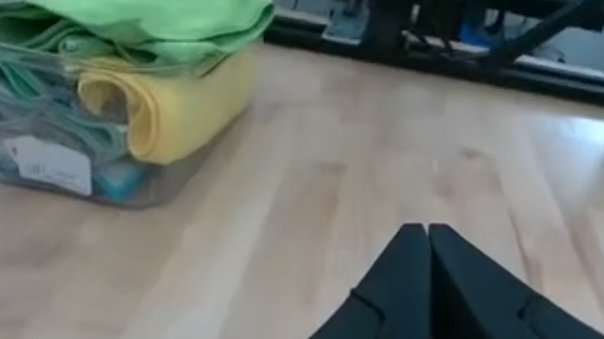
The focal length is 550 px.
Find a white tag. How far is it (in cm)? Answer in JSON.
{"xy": [53, 166], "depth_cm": 36.7}
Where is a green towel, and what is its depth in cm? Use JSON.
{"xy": [193, 33], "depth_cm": 39.4}
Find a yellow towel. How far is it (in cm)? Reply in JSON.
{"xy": [186, 106], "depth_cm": 37.3}
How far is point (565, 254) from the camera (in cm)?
42.3
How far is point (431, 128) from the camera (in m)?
0.584
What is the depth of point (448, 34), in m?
0.759
